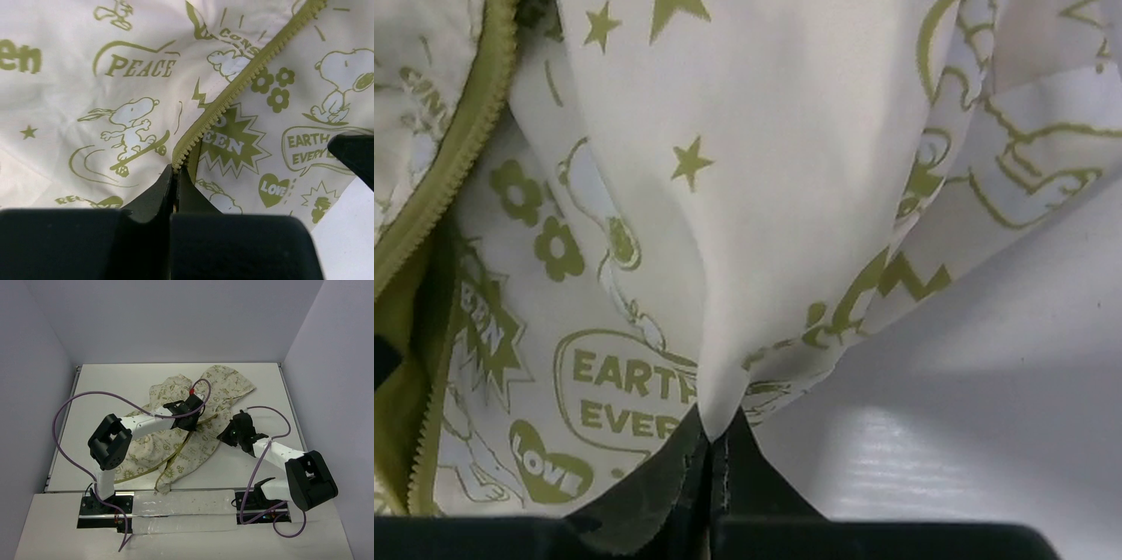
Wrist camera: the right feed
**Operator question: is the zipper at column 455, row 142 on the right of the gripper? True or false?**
False.

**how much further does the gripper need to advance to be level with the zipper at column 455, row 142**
Around 4.4cm.

